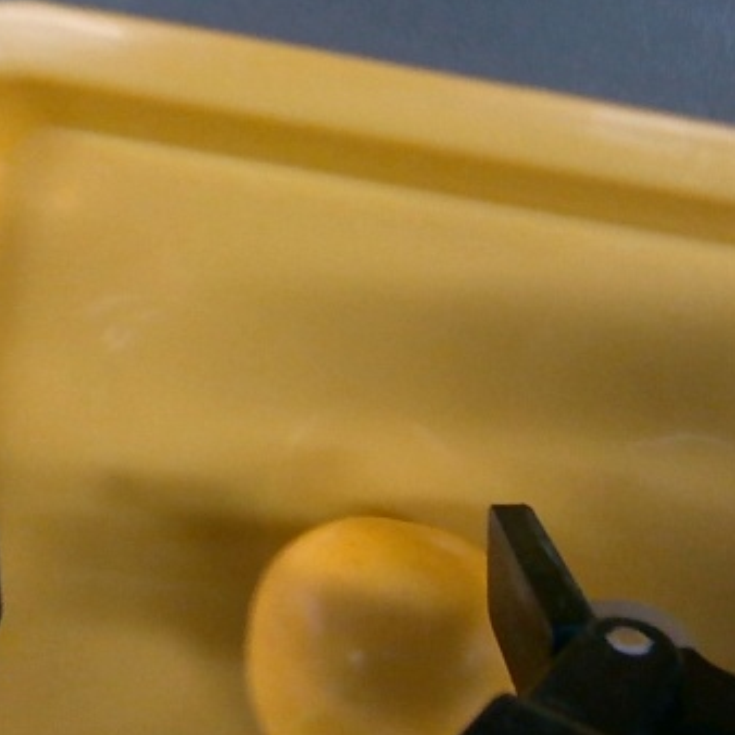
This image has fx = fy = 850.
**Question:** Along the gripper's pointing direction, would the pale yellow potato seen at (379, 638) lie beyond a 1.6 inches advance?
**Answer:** Nope.

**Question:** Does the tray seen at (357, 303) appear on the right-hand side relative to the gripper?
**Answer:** Yep.

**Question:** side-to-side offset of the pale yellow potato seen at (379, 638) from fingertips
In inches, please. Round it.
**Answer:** Right 1 inch.

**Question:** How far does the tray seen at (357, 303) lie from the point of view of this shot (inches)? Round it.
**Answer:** Around 8 inches.

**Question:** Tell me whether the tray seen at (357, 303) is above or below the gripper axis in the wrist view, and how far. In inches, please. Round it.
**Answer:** Up 2 inches.

